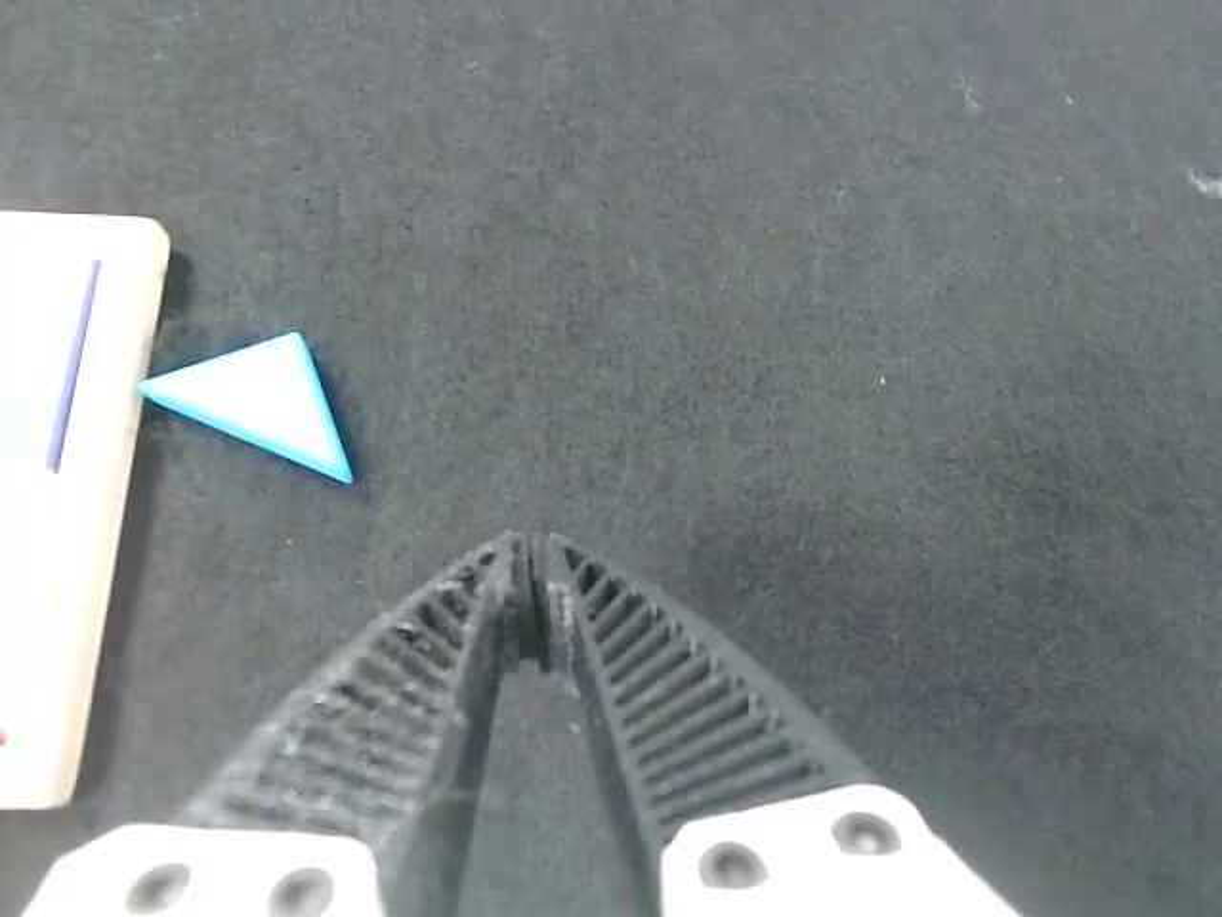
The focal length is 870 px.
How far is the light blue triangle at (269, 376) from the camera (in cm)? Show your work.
Actual size ≈ 2.4 cm
Endpoints: (243, 440), (287, 334)
Apparent size = √((287 − 243)² + (440 − 334)²) = 115 px
Distance from the camera = focal length × actual size ÷ apparent size = 870 × 2.4 ÷ 115 = 18.2 cm
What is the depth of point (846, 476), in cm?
19.0
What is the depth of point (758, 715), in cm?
9.5
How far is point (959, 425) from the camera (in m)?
0.20
